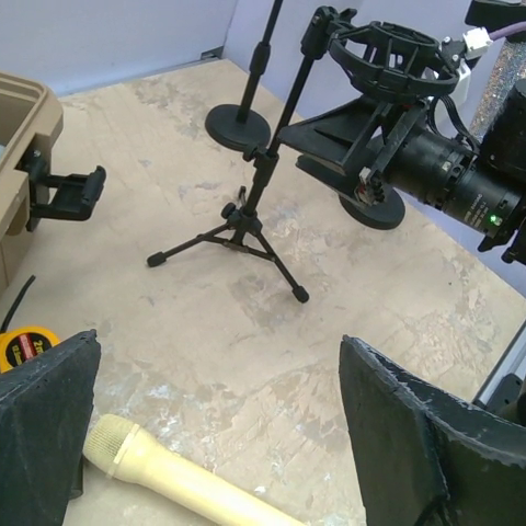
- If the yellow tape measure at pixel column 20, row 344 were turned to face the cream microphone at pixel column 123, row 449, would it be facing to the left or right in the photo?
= right
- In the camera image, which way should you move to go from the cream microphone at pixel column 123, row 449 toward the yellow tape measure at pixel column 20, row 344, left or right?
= left
